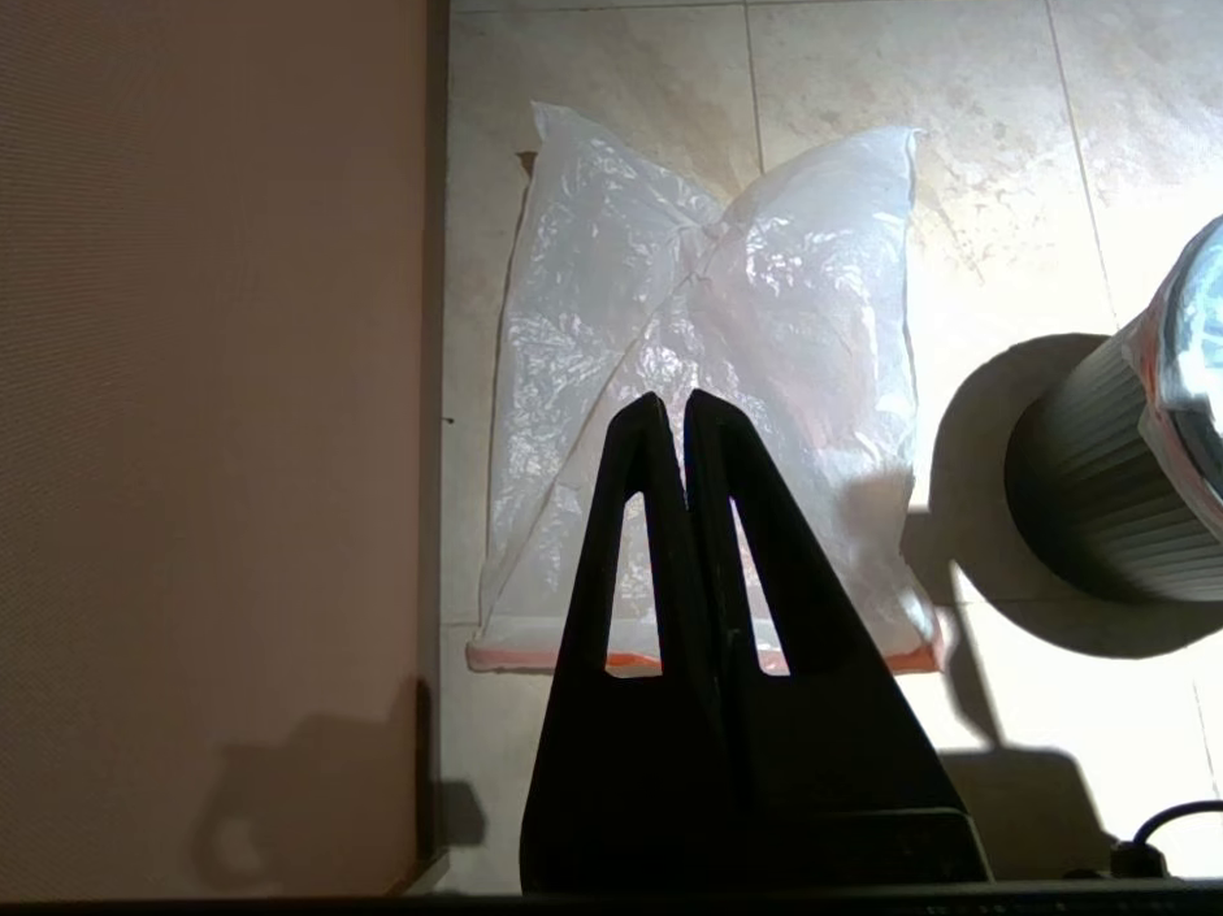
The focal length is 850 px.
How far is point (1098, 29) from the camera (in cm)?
91.6
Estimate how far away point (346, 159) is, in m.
0.554
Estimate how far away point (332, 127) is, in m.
0.527
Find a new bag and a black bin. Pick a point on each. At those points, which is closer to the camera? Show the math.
New bag: pixel (705, 320), depth ≈ 67.0 cm
Black bin: pixel (1096, 512), depth ≈ 60.0 cm
Depths: 60.0 < 67.0
Answer: black bin
